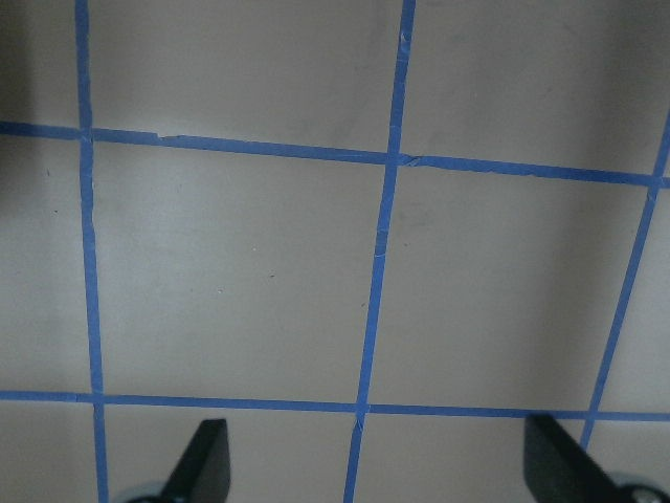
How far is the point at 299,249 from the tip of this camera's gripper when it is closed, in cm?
27.7

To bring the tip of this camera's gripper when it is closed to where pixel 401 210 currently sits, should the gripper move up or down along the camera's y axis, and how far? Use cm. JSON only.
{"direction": "up", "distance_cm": 9.4}

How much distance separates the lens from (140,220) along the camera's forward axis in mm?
409

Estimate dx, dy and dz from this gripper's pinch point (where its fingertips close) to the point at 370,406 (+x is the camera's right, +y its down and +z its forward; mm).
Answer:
(20, 94, 317)

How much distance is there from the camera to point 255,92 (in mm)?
387

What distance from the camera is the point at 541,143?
0.417 m

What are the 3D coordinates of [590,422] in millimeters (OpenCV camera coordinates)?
(263, 178, 504)

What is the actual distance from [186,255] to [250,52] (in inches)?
6.87

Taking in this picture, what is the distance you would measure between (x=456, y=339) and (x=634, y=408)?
0.703ft

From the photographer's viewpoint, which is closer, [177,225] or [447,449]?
[177,225]

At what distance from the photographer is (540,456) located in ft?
0.434

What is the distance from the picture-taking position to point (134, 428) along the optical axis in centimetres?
46.4

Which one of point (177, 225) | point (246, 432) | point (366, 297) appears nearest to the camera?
point (177, 225)

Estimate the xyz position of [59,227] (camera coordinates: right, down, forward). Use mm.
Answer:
(-232, -20, 405)

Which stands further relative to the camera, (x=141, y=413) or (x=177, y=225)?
(x=141, y=413)

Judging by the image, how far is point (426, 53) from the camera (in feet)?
1.278

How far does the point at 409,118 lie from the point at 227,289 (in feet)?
0.705

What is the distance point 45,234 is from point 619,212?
19.70 inches

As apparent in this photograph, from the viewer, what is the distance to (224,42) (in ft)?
1.232

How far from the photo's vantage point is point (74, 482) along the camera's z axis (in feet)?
1.562

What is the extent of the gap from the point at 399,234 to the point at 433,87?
4.93 inches

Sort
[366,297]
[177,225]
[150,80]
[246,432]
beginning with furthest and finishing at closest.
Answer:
[246,432]
[366,297]
[177,225]
[150,80]

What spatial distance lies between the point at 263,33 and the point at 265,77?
0.032 metres

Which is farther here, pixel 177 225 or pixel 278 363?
pixel 278 363

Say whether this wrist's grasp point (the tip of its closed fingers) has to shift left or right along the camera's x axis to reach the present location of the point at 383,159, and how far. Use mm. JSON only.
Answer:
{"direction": "right", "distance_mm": 27}

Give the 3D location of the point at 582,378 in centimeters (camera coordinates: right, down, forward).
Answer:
(24.6, 12.8, 48.7)

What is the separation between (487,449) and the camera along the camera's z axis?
503mm
